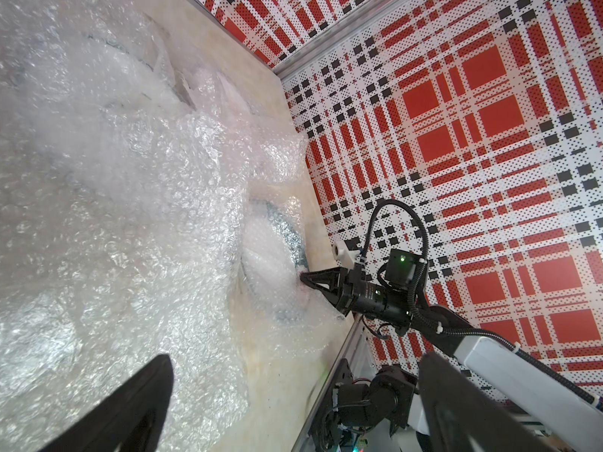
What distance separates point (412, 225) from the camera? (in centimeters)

The distance from the camera to point (412, 225) is 70.5 cm.

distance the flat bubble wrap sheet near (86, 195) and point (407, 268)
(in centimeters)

Going straight from the flat bubble wrap sheet near (86, 195) to point (407, 268) covers 44.9 cm.

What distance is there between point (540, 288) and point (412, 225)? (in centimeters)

The distance separating point (540, 288) and point (412, 225) is roughly 30.0 cm.

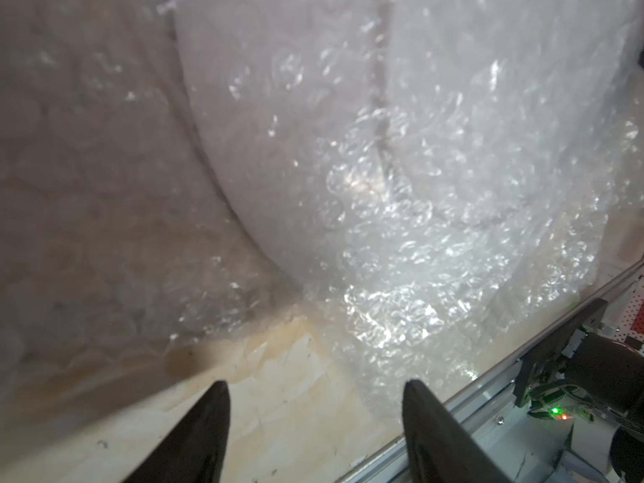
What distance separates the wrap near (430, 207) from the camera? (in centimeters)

The distance from the camera to the wrap near (430, 207) is 10.6 cm.

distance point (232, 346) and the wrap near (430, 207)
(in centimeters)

Going straight from point (232, 346) to the wrap near (430, 207) covers 9.2 cm.

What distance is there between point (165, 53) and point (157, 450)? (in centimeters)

The distance separating point (165, 53) and point (157, 450) is roughly 8.9 cm.

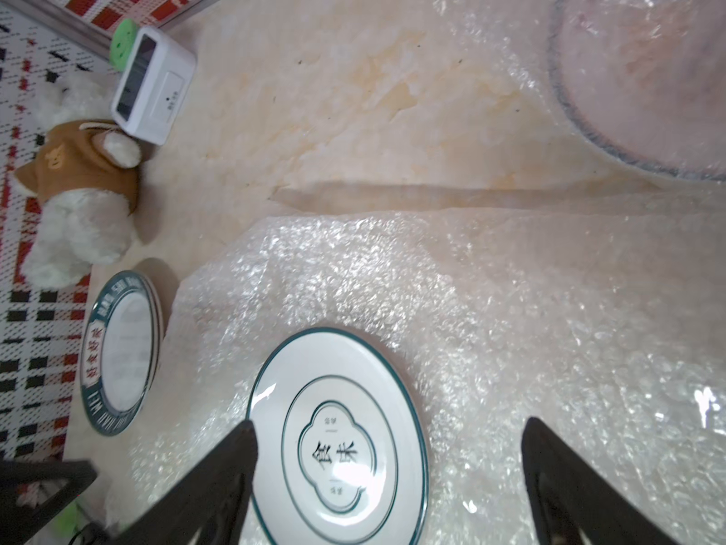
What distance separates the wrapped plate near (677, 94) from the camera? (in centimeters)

The distance from the camera to the wrapped plate near (677, 94) is 16.5 cm.

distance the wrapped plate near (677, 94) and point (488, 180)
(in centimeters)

Going straight from the wrapped plate near (677, 94) to point (488, 180) covers 11.0 cm.

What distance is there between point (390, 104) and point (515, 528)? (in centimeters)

The distance separating point (390, 104) and point (515, 528) is roughly 31.0 cm.

